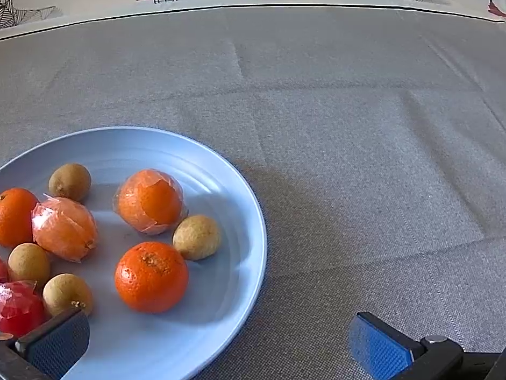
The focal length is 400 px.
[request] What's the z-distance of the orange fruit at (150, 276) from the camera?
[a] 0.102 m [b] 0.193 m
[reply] [b] 0.193 m
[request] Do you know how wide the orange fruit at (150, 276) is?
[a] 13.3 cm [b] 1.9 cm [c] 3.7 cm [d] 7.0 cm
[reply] [c] 3.7 cm
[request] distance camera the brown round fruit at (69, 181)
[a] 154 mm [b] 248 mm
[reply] [b] 248 mm
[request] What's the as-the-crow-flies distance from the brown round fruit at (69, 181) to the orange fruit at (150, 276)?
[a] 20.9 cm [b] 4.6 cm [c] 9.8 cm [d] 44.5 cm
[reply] [c] 9.8 cm
